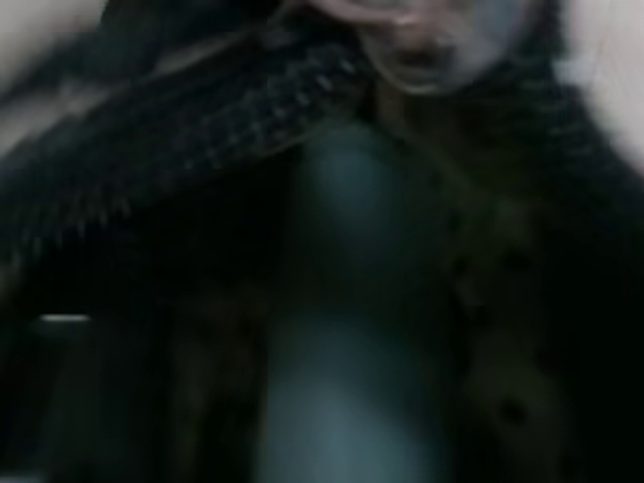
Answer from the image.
Q: Of point (625,63) and point (339,48), which sits deeper in the scene? Use a full sentence.
A: Of point (625,63) and point (339,48), the one with the larger depth is point (625,63).
Q: How far from the camera would you say point (114,276) is? Use a full sentence.
A: The estimated depth of point (114,276) from the camera is 66 millimetres.
Q: Tell me the distance between point (71,353) and point (625,63). Use a full sentence.
A: distance from point (71,353) to point (625,63) is roughly 191 millimetres
Q: Point (46,334) — depth? Use a full sentence.
A: In camera coordinates, point (46,334) has a depth of 61 millimetres.
Q: depth from camera for point (71,353)
Use a full sentence.
A: Looking through the camera, point (71,353) is about 61 millimetres away.
Q: What's the range from the camera to point (332,56)? Use a full sentence.
A: In camera coordinates, point (332,56) has a depth of 62 millimetres.
Q: Find out if point (247,120) is farther than 150 millimetres from the camera
Reply YES or NO.
A: NO
Q: How far is point (46,334) away from point (332,56)? Use a full sentence.
A: The direct distance between point (46,334) and point (332,56) works out to 29 millimetres.
